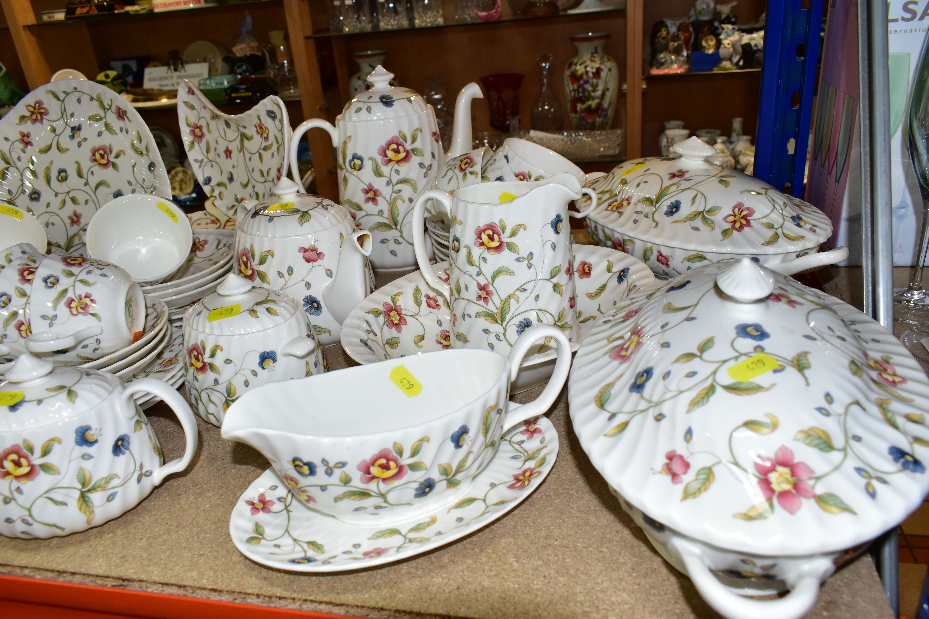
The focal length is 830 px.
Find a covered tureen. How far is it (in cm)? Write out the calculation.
Position in the image: (703, 216)
Edge pixels: (584, 198), (846, 250)
Span in the image = √((846 - 584)² + (250 - 198)²) = 267 px
Physical span ≈ 21.5 cm
Depth = focal length · physical span / span in the image = 830 · 21.5 / 267 = 66.8 cm
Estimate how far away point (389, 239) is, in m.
0.84
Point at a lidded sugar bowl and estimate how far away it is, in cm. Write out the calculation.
Position in the image: (244, 345)
Edge pixels: (185, 380), (306, 303)
Span in the image = √((306 - 185)² + (380 - 303)²) = 143 px
Physical span ≈ 10.4 cm
Depth = focal length · physical span / span in the image = 830 · 10.4 / 143 = 60.4 cm
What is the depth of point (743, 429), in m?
0.43
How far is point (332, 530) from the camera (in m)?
0.51
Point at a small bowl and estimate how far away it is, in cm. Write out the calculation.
Position in the image: (141, 237)
Edge pixels: (87, 226), (189, 246)
Span in the image = √((189 - 87)² + (246 - 226)²) = 104 px
Physical span ≈ 10.0 cm
Depth = focal length · physical span / span in the image = 830 · 10.0 / 104 = 79.8 cm
